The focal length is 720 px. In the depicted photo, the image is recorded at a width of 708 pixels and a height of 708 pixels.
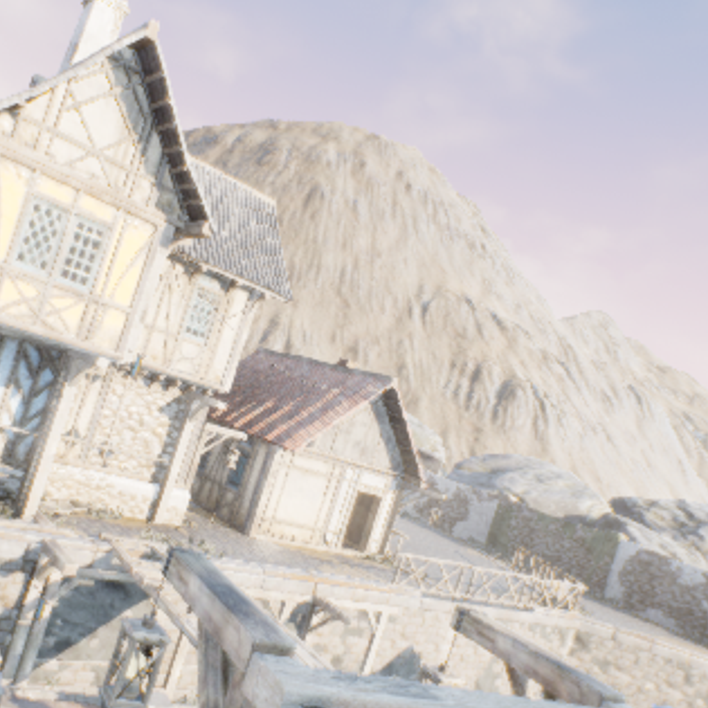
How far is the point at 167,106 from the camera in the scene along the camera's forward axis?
44.6ft

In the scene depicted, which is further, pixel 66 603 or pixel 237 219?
pixel 237 219

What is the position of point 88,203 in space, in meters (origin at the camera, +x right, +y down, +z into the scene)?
(-5.18, -2.91, 13.48)

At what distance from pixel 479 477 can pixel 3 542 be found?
35.9 metres

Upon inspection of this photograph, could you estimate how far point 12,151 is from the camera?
40.6 ft

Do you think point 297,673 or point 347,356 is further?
point 347,356

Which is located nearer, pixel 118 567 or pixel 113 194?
pixel 113 194

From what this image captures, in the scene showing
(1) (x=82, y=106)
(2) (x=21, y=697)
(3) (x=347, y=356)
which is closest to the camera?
(2) (x=21, y=697)

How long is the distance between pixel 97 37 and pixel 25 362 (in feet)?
27.1

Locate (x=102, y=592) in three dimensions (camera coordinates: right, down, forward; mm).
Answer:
(-5450, 5121, 14631)

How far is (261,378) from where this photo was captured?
26.2m

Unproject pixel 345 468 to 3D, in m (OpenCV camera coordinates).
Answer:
(-0.44, 3.78, 23.60)

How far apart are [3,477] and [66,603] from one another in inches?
124

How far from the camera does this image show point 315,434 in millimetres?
21390

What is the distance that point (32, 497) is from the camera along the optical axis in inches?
569

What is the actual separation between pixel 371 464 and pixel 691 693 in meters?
15.1

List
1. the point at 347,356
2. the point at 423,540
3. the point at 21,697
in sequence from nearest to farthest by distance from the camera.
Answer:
the point at 21,697, the point at 423,540, the point at 347,356

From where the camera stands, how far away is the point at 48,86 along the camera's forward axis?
471 inches

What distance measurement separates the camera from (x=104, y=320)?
14.0 metres

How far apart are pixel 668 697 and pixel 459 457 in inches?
1449

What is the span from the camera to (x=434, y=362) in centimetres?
7622

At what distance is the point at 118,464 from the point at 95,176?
821 cm

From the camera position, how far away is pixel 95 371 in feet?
58.0
